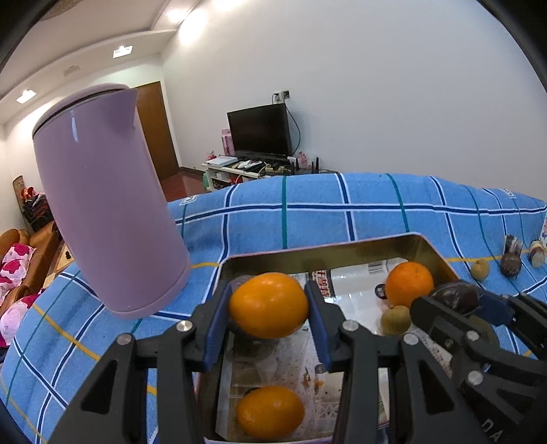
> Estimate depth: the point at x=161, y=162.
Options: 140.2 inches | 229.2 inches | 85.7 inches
140.2 inches
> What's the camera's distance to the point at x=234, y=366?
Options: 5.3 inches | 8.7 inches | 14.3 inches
5.3 inches
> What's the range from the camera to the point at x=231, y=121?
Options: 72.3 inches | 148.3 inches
72.3 inches
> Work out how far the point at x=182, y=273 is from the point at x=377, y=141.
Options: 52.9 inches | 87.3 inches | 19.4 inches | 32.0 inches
52.9 inches
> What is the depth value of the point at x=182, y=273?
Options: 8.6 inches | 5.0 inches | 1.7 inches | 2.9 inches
8.6 inches
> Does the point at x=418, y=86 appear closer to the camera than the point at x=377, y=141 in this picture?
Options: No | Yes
Yes
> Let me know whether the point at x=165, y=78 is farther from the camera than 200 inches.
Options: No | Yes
No
